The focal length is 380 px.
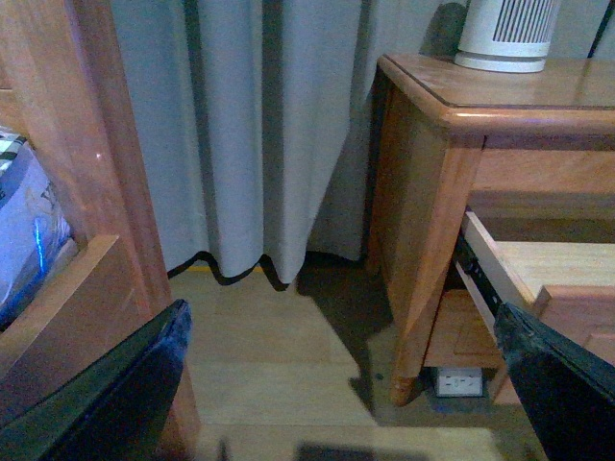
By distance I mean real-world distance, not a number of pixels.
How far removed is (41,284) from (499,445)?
0.654 metres

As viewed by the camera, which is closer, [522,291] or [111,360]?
[111,360]

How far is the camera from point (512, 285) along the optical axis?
0.326m

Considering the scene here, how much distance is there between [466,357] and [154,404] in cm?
57.1

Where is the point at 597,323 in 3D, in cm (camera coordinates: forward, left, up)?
(28.6, -21.9, -6.6)

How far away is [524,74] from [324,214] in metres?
0.478

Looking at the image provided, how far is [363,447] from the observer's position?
1.945ft

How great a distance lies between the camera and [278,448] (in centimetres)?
58.8

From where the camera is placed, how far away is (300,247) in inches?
33.57

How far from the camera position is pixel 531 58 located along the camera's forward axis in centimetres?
56.2

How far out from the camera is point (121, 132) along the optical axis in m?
0.336

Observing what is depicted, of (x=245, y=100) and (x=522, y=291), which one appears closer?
(x=522, y=291)

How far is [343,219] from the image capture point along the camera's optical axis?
2.907 feet

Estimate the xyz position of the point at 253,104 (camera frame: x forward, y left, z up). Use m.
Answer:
(0.696, 0.098, 0.240)

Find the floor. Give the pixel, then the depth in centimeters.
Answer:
[279,336], 78.3 centimeters

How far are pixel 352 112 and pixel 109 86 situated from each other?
518 millimetres

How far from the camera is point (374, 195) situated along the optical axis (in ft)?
2.677

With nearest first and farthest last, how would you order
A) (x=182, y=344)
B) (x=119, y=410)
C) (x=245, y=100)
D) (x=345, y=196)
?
1. (x=119, y=410)
2. (x=182, y=344)
3. (x=245, y=100)
4. (x=345, y=196)
